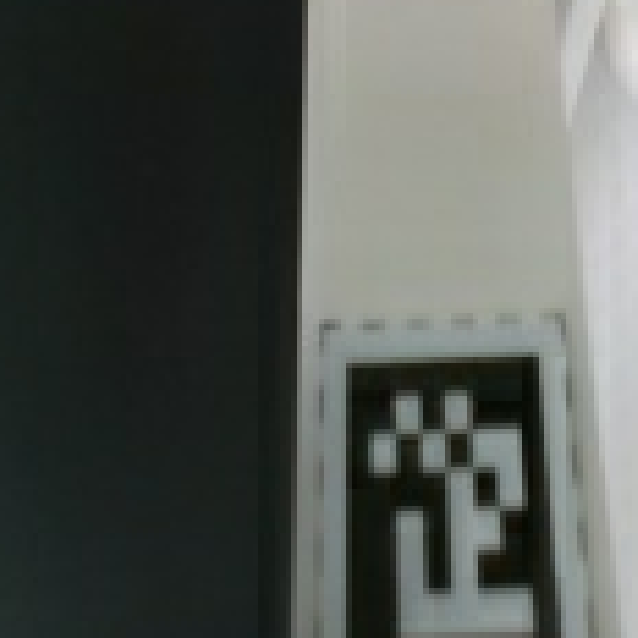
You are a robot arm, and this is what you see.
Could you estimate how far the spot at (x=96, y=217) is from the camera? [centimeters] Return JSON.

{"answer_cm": 22.4}

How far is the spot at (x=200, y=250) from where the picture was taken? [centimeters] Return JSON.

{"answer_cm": 22.4}

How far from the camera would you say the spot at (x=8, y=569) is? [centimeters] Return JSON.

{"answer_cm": 22.8}

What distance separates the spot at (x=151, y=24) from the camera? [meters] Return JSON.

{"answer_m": 0.222}

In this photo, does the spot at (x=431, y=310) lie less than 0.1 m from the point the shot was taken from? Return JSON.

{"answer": true}

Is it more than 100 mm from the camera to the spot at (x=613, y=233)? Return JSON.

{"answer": true}

